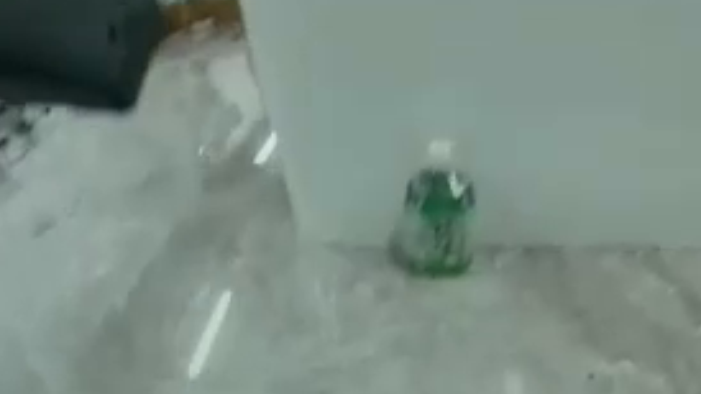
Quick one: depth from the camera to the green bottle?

56.3 cm

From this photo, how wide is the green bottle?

9.6 cm

